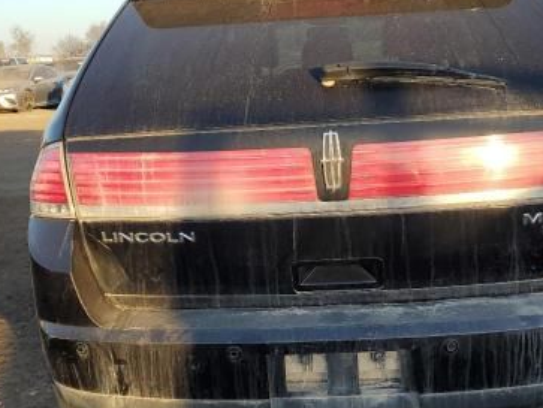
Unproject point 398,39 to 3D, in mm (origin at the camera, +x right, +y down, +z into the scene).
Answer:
(420, -544, 2427)

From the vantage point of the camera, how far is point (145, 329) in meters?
2.27

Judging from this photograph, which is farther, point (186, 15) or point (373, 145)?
point (186, 15)

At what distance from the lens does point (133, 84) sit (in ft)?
8.05

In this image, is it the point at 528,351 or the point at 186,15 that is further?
the point at 186,15

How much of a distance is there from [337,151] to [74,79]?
1.08m

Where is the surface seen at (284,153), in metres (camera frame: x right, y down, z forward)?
(0.04, -0.15, 2.16)

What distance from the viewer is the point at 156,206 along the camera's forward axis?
225cm

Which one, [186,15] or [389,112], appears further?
[186,15]

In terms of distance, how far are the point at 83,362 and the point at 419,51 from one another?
144cm

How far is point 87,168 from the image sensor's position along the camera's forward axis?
232 centimetres

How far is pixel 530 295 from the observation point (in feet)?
7.22

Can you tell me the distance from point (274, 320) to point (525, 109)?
3.20 ft

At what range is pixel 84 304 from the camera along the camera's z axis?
232 cm

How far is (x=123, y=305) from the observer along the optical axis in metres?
2.37

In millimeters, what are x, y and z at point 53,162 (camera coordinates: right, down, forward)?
(-687, -132, 2382)

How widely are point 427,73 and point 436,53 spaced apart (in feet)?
0.54

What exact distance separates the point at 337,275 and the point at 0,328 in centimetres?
292

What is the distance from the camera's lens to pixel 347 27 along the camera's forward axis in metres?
2.50

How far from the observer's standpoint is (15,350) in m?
4.11

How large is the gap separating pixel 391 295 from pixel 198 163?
71 centimetres
